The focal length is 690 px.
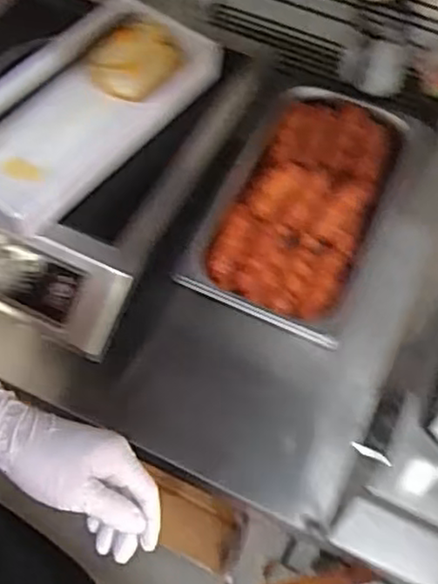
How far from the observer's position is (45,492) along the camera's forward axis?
1.489 ft

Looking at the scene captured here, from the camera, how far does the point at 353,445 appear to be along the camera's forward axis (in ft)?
2.281

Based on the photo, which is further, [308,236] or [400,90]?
[400,90]

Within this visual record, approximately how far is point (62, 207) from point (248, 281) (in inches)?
7.93

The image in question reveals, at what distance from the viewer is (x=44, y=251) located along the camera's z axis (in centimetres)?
65.4

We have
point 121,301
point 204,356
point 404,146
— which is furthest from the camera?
point 404,146

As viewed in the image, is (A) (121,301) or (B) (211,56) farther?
(B) (211,56)

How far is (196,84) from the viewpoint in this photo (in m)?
0.736

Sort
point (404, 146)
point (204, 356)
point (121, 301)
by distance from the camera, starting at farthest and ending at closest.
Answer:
point (404, 146), point (204, 356), point (121, 301)

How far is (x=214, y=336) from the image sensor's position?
0.723 m

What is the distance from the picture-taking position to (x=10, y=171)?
685 millimetres

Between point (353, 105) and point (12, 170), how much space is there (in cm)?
40.5

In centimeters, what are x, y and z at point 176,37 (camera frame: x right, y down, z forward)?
(-4.7, -28.2, 75.4)

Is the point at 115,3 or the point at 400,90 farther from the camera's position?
the point at 400,90

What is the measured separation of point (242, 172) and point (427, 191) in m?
0.229

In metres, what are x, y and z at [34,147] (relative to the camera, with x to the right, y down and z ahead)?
(-0.186, -0.146, 0.693)

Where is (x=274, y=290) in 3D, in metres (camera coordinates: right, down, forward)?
(0.058, -0.002, 0.721)

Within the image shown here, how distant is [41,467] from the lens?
0.454m

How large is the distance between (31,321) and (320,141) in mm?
377

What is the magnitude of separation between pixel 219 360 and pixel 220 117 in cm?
25.0

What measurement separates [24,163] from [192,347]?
0.251 m

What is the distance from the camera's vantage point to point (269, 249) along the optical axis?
2.390 ft

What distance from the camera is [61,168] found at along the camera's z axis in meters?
0.690
